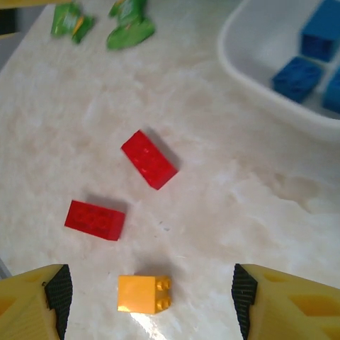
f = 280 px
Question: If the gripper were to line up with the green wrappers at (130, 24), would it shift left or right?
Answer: left

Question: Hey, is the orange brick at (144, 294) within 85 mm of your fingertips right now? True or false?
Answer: false

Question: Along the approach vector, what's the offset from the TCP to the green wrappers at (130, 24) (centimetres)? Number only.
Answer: 36.0

